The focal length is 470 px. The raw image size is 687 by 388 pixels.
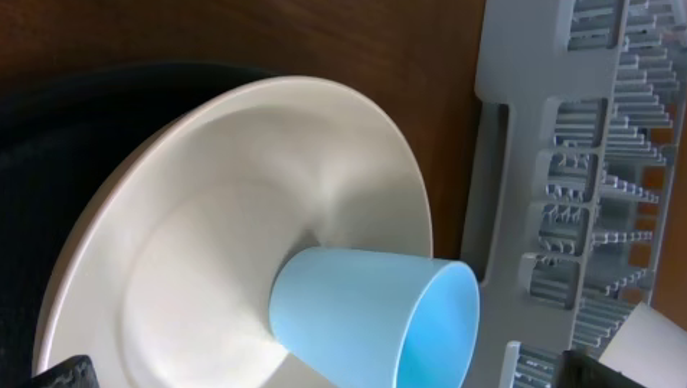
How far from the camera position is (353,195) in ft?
0.855

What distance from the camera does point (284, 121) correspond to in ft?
0.683

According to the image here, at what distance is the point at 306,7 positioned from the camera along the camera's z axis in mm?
245

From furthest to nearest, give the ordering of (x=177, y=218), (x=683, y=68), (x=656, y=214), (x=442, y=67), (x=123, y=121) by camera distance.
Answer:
1. (x=656, y=214)
2. (x=683, y=68)
3. (x=442, y=67)
4. (x=177, y=218)
5. (x=123, y=121)

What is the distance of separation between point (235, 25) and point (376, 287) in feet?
0.437

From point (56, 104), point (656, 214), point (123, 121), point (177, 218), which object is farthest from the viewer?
point (656, 214)

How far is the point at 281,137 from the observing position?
0.219 metres

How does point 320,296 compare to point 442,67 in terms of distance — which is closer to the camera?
point 320,296

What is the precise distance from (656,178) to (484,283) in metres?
0.507

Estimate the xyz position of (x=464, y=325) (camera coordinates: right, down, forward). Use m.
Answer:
(0.060, 0.065, 0.232)

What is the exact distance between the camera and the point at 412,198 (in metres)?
0.253

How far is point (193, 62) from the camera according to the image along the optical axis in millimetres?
185

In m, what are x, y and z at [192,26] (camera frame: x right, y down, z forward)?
(-0.064, -0.070, 0.197)

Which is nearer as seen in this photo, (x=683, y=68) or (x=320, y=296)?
(x=320, y=296)

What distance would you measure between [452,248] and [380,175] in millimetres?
182

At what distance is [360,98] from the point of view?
0.200m

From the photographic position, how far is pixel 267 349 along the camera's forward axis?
246mm

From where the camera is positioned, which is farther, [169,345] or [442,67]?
[442,67]

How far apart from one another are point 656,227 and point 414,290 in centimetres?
70.5

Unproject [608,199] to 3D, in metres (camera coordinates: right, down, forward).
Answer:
(0.414, 0.009, 0.740)

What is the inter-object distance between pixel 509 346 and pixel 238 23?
317 mm

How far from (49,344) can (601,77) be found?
36.3cm

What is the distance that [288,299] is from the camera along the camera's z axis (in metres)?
0.231
